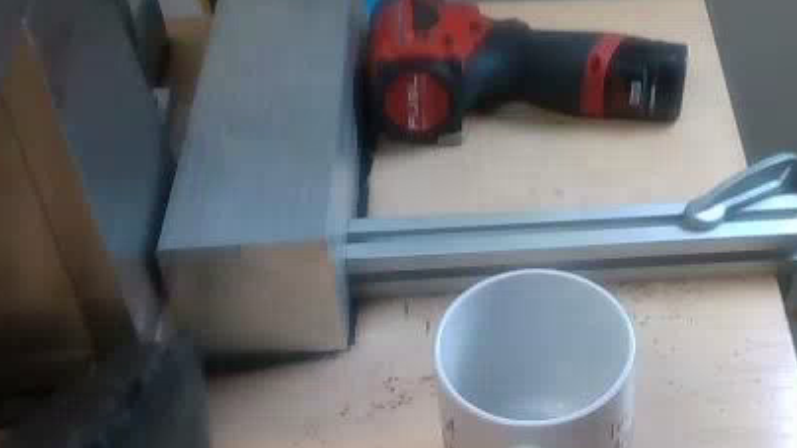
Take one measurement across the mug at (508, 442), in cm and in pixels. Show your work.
Actual size ≈ 7.6 cm
Edges: (442, 442), (632, 442)
Size in the image = 632 - 442 = 190 px
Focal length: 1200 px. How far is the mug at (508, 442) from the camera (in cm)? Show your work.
Distance = focal length · actual size / size in the image = 1200 · 7.6 / 190 = 48.0 cm
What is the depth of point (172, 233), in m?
0.543
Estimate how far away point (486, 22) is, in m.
0.720
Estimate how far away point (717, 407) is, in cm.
56.1
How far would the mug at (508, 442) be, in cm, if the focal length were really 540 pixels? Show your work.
Distance = focal length · actual size / size in the image = 540 · 7.6 / 190 = 21.6 cm
